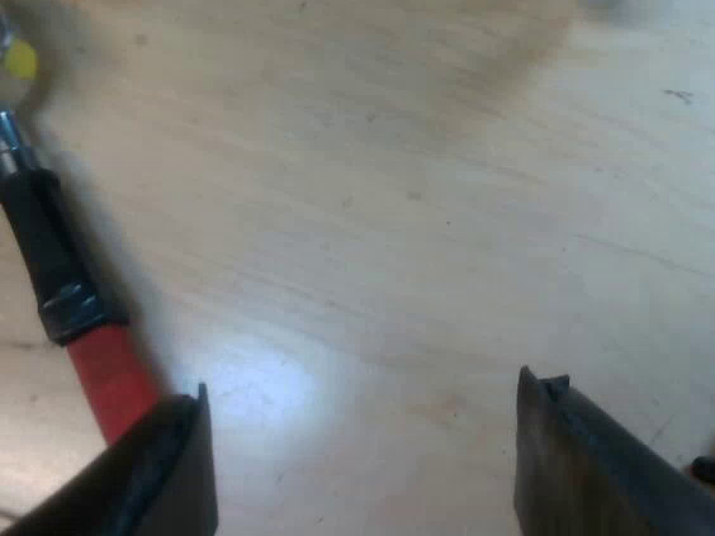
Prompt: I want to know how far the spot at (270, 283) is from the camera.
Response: Around 32.6 centimeters

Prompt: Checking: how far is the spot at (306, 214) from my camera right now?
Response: Around 32.9 centimeters

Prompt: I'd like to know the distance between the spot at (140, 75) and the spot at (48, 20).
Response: Around 4.9 centimeters

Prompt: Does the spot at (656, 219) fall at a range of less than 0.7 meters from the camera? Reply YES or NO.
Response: YES

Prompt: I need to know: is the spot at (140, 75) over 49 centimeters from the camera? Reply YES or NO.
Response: NO

